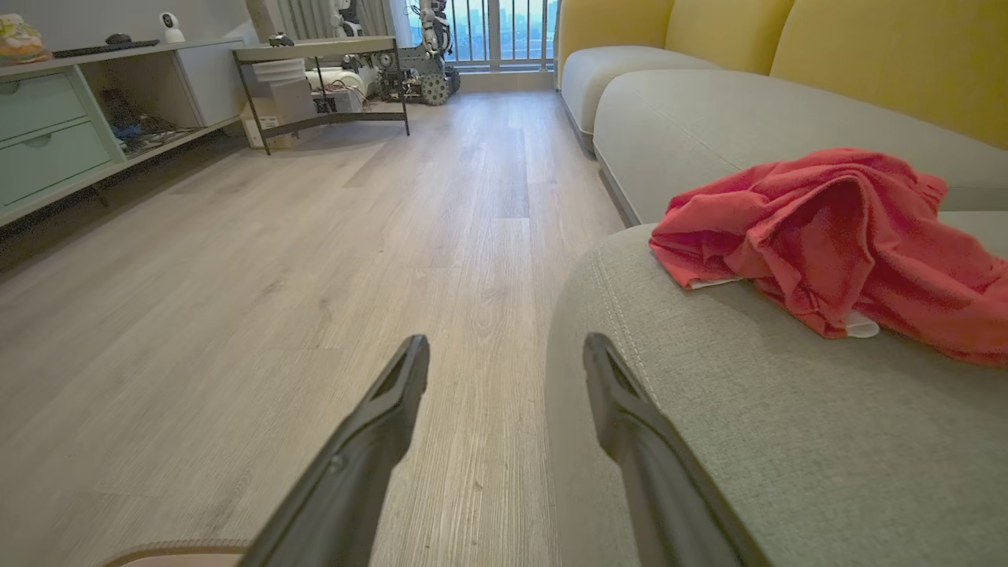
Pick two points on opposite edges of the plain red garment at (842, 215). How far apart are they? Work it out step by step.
Actual span ≈ 10.8 cm
Edge pixels: (822, 335), (854, 149)
Span in pixels = sqrt((854 - 822)^2 + (335 - 149)^2) = 189 px
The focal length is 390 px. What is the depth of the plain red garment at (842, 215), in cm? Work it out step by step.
Depth = focal length * actual span / span in pixels = 390 * 10.8 / 189 = 22.3 cm
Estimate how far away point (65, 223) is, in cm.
140.2
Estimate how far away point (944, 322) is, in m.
0.184
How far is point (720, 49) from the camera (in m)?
1.642
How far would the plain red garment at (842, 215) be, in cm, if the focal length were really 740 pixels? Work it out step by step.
Depth = focal length * actual span / span in pixels = 740 * 10.8 / 189 = 42.3 cm
